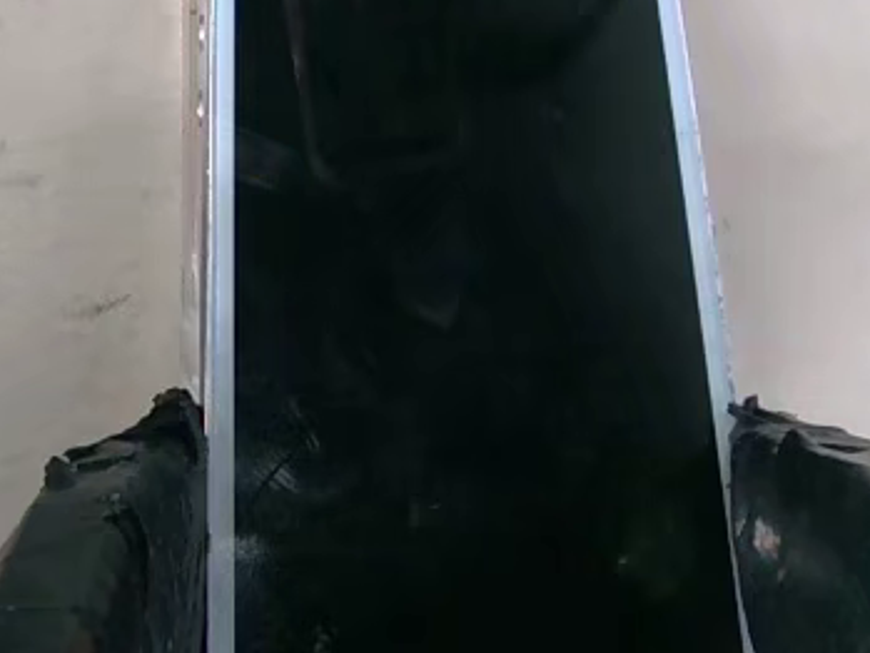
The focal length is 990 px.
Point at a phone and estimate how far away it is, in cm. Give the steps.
Location: (469, 312)
Edges: (205, 343), (721, 343)
Span in the image = 721 - 205 = 516 px
Physical span: about 5.4 cm
Distance from the camera = focal length * physical span / span in the image = 990 * 5.4 / 516 = 10.4 cm
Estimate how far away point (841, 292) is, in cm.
13.6
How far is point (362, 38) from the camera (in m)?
0.112
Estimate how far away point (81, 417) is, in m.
0.125
